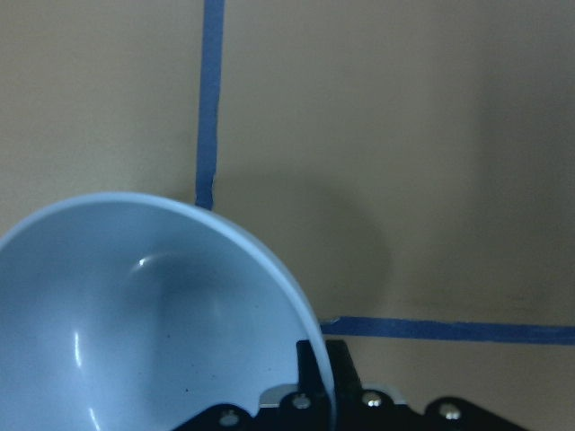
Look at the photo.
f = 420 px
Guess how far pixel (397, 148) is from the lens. 20.5 centimetres.
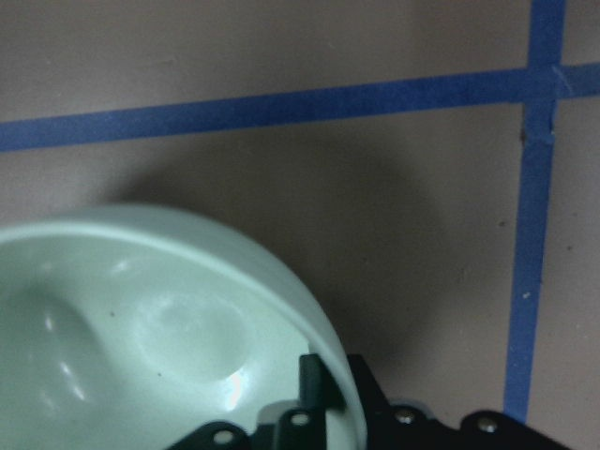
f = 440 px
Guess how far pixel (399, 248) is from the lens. 15.5 centimetres.
